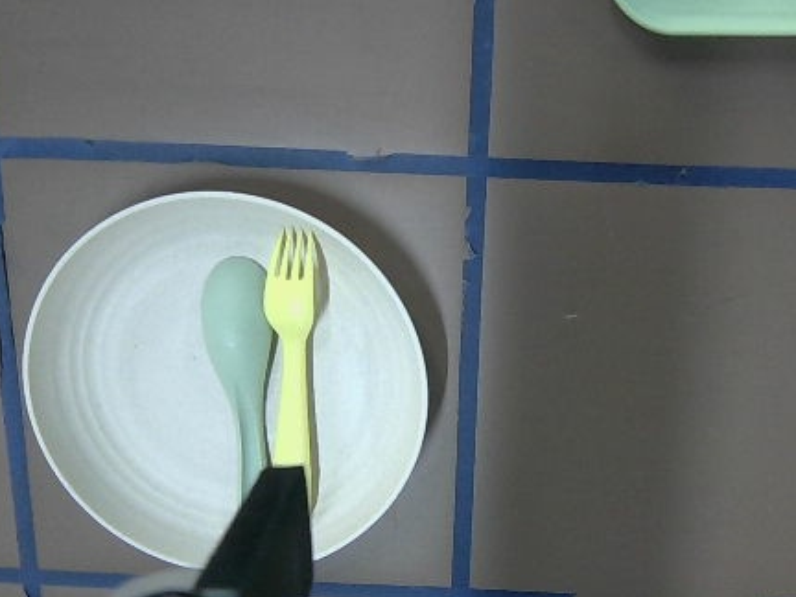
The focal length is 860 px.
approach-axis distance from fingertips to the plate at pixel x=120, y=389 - 10.5 inches
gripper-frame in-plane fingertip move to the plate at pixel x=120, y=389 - 8.4 inches left, then 3.0 inches down
